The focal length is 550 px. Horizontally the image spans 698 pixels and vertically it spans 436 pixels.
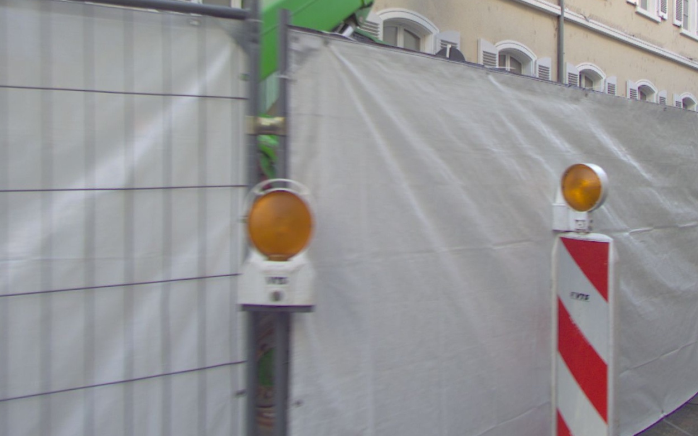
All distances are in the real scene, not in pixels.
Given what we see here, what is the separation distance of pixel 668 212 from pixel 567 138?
107cm

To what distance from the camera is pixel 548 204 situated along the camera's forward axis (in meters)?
2.52

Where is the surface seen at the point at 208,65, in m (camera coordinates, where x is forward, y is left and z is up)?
(1.59, 0.40, 0.42)

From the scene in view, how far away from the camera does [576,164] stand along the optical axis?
2.61 meters

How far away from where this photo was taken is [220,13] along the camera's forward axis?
1.55 metres

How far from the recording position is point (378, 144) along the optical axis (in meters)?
1.70

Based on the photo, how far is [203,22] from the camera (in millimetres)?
1557

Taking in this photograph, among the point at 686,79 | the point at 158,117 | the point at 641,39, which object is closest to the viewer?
the point at 158,117

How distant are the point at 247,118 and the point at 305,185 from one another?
26 centimetres

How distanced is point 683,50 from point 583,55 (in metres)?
5.19

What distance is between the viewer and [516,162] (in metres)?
2.36

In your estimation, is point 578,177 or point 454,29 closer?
point 454,29

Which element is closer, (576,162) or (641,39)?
(576,162)

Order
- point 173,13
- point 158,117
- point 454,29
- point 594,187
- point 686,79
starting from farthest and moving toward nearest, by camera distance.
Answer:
1. point 686,79
2. point 594,187
3. point 454,29
4. point 158,117
5. point 173,13

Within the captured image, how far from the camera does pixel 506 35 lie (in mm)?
2182

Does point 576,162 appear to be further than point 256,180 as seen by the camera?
Yes

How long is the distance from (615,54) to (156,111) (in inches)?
526

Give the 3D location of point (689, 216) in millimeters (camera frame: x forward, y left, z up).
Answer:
(3385, -2131, 11)

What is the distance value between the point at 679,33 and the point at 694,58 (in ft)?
3.27

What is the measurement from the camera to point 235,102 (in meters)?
1.62

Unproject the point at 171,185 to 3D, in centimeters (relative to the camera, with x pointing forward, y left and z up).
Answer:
(156, 49, 9)

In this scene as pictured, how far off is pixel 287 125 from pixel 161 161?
41cm

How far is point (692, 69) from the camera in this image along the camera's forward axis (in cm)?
1533
